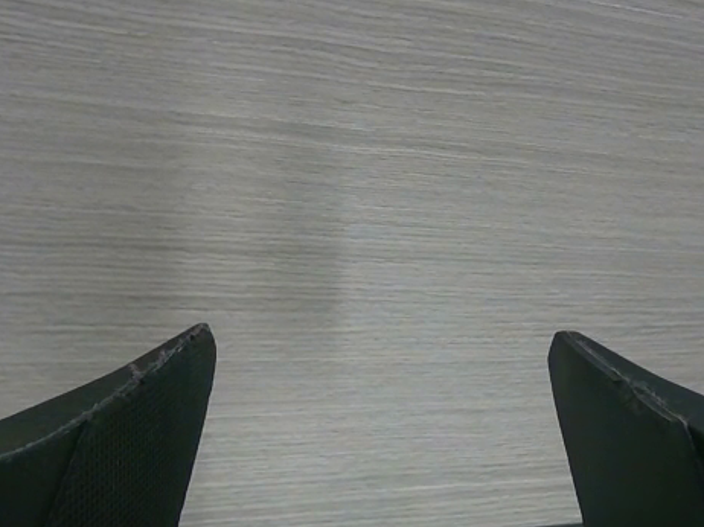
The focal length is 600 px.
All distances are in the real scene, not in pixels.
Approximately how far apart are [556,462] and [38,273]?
310 millimetres

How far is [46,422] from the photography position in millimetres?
89

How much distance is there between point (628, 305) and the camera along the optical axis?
370mm

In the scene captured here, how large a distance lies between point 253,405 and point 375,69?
0.196m

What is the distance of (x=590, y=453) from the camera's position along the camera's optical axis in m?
0.116

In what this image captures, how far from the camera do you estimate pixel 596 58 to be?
36.1cm

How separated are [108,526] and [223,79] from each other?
0.262m

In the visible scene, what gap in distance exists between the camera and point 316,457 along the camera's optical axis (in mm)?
331

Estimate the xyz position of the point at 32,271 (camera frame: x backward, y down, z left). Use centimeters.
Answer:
(-30.1, 0.4, 15.4)

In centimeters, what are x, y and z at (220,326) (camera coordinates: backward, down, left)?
(-31.9, 3.3, 6.8)

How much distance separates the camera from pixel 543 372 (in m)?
0.358

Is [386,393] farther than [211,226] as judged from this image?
Yes

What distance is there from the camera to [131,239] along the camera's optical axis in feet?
1.017

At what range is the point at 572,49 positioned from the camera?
1.172 feet

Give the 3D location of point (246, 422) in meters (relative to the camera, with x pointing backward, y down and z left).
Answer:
(-0.323, 0.085, 0.056)

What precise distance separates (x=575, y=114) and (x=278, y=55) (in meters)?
0.181

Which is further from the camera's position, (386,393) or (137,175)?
(386,393)

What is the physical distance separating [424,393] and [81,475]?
0.273 meters

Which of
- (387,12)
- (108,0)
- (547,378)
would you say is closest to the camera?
(108,0)

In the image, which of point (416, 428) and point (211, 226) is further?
point (416, 428)

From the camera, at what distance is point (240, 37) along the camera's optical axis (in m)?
0.319

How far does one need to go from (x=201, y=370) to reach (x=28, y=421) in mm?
52

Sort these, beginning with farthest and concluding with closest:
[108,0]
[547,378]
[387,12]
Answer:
[547,378] → [387,12] → [108,0]
